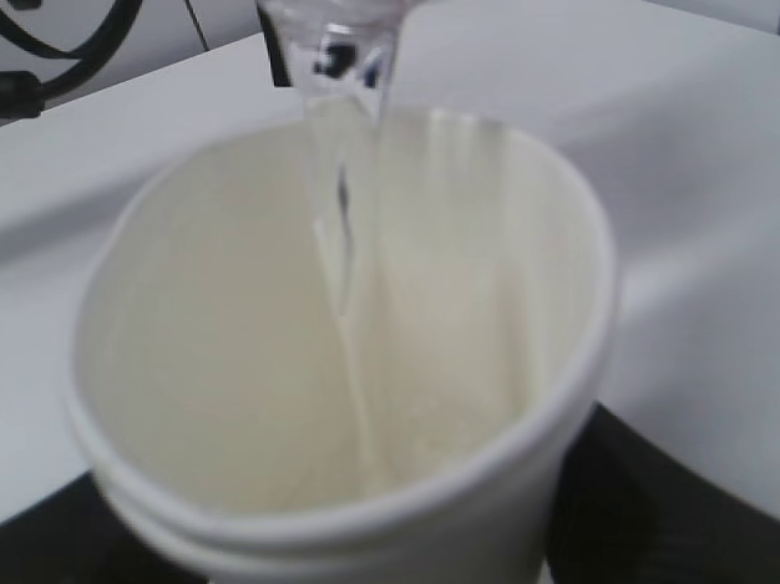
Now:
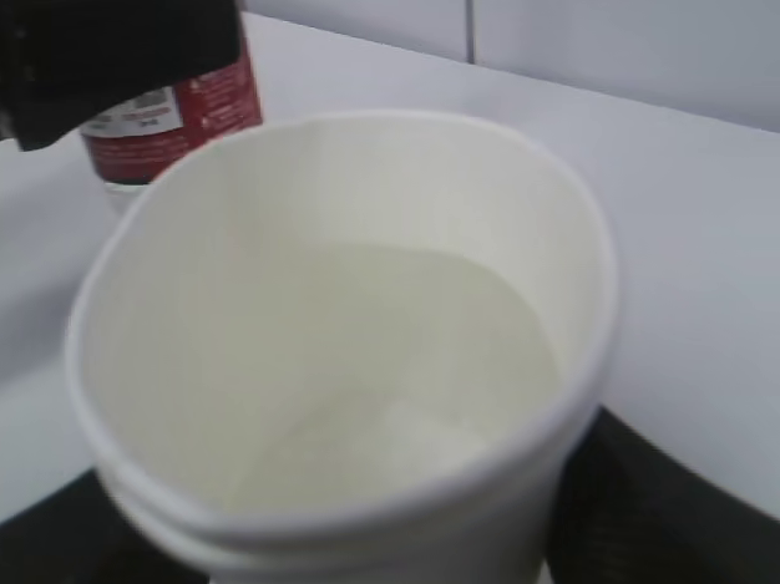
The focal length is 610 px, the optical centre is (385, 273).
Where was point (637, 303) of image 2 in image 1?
out of view
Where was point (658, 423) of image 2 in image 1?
out of view
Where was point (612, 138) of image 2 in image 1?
out of view
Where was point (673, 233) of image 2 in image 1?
out of view
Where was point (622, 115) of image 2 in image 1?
out of view
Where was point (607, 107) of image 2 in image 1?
out of view
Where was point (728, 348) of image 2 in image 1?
out of view
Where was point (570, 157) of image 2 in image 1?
out of view
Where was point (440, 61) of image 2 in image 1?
[746, 32]
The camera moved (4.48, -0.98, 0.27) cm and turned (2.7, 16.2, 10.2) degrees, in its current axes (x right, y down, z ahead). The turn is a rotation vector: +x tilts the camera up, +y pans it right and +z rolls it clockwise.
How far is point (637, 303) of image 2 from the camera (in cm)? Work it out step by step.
Match in image 1: out of view, so can't triangulate
Depth ~ 24.5 cm
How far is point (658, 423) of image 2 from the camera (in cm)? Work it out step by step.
Match in image 1: out of view, so can't triangulate
Depth ~ 20.3 cm
